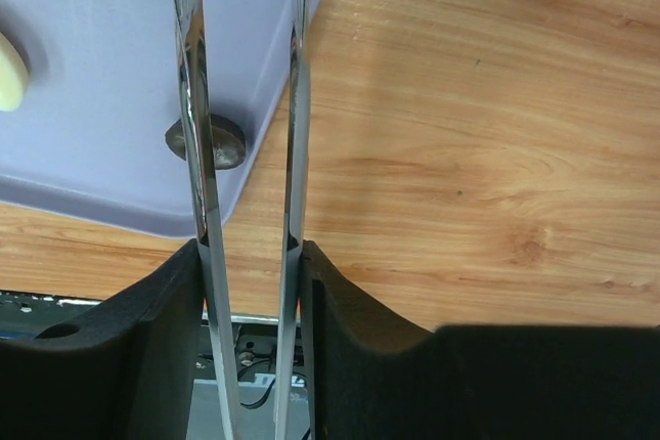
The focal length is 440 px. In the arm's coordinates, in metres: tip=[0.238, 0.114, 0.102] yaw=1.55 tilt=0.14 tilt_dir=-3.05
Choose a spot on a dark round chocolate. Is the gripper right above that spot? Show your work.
Dark round chocolate: at (230, 143)
Where the gripper would land: (260, 130)
Offset right in the image ~ -0.013 m
Offset up in the image ~ -0.002 m
Image right, in the arm's axes = (cos(yaw), sin(yaw)) = (cos(1.55), sin(1.55)) = (0.021, 1.000)
Image up, in the arm's axes = (-sin(yaw), cos(yaw)) = (-1.000, 0.021)
Move = offset right * image right + offset up * image up = -0.013 * (0.021, 1.000) + (-0.002) * (-1.000, 0.021) = (0.002, -0.013) m
New position = tip + move = (0.238, 0.114) + (0.002, -0.013) = (0.240, 0.101) m
Distance to move = sqrt(0.002**2 + (-0.013)**2) = 0.013 m
Lined up (within 0.02 m)? 0.013 < 0.02, so yes
